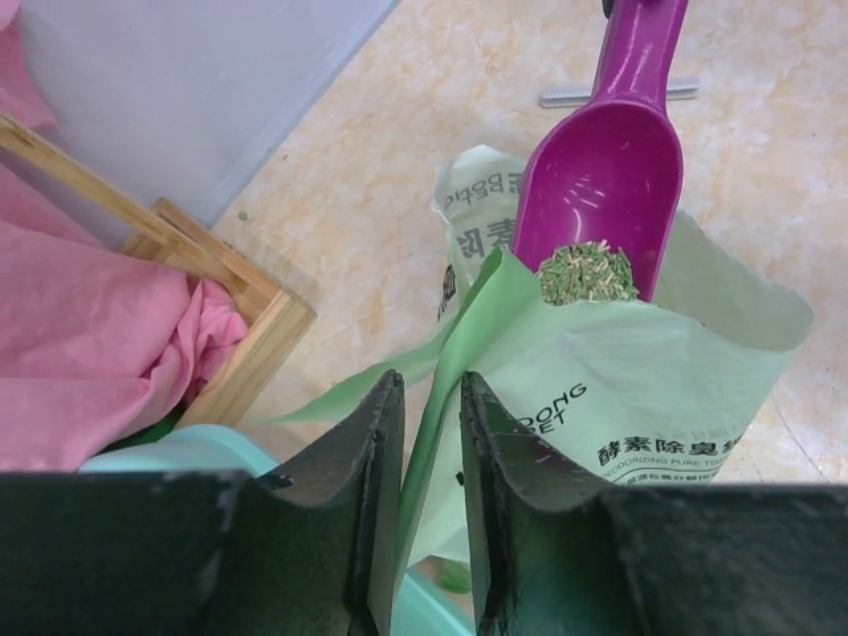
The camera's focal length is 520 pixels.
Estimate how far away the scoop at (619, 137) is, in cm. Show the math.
Actual span ≈ 4.5 cm
Edges: (560, 122), (681, 154)
Apparent span = √((681 - 560)² + (154 - 122)²) = 125 px
Depth = focal length × actual span / apparent span = 520 × 4.5 / 125 = 18.7 cm
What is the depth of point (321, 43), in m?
0.639
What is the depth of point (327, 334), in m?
0.523
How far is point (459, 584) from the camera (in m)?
0.386
